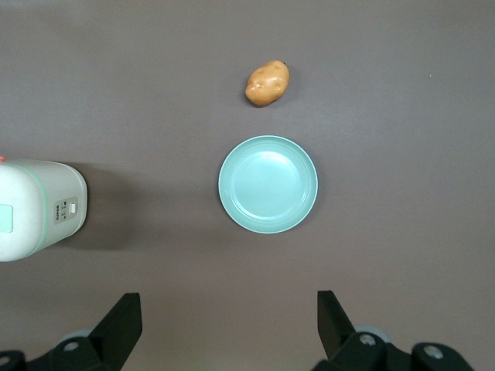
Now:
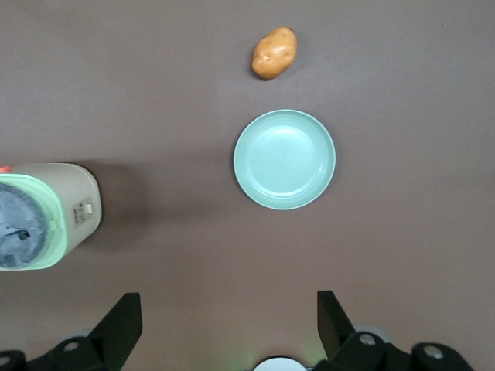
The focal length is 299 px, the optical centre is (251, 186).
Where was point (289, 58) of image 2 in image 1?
[280, 88]
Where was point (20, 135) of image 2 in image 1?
[23, 133]
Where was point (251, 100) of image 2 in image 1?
[243, 124]
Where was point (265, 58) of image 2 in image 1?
[257, 86]
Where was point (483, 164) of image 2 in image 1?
[464, 210]
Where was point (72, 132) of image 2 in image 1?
[71, 135]
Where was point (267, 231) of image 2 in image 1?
[245, 253]
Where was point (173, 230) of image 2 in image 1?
[153, 241]
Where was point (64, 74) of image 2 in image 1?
[73, 82]
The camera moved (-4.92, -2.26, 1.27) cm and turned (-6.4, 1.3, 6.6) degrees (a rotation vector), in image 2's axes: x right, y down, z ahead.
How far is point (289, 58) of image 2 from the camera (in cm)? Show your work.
In image 1: (280, 88)
Lens distortion: small
Corrected for the turn = (280, 88) rotated by (6.4, -1.3, -6.6) degrees = (260, 47)
Parallax in x = 260 - 289 = -29 px
Pixels from centre = 260 - 251 = 9 px
Depth = (focal length * move right - pixels from centre * move ahead) / parallax = (299 * (-4.92) - 9 * 1.27) / (-29) = (-1471.08 - 11.43) / (-29) = -1482.51 / (-29) = 51.1 cm
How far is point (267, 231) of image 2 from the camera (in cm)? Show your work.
In image 1: (245, 253)
Lens distortion: small
Corrected for the turn = (245, 253) rotated by (6.4, -1.3, -6.6) degrees = (244, 219)
Parallax in x = 244 - 267 = -23 px
Pixels from centre = 244 - 251 = -7 px
Depth = (focal length * move right - pixels from centre * move ahead) / parallax = (299 * (-4.92) - (-7) * 1.27) / (-23) = (-1471.08 - (-8.89)) / (-23) = -1462.19 / (-23) = 63.6 cm
